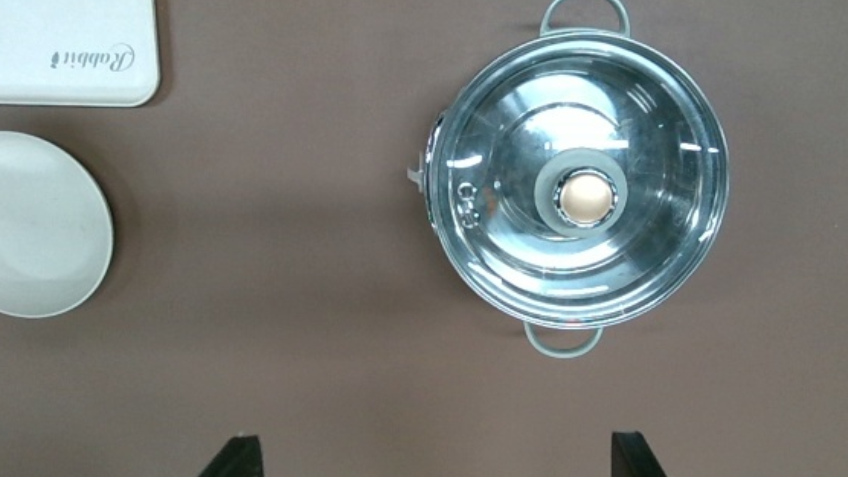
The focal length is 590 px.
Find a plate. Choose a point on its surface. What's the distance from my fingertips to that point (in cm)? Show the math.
Where the fingertips would meet: pixel (437, 444), depth: about 16.4 cm
Plate: pixel (48, 212), depth: about 62.7 cm
Ahead = object depth - fingertip depth = 62.7 - 16.4 = 46.3 cm
Right of the fingertips: about -44.9 cm
Down from the fingertips: about -7.8 cm
Straight-line distance = sqrt(ahead^2 + right^2 + down^2) = sqrt(46.3^2 + (-44.9)^2 + (-7.8)^2) = 65.0 cm
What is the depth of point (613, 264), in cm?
54.6
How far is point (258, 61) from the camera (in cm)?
59.3
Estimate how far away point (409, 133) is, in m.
0.603
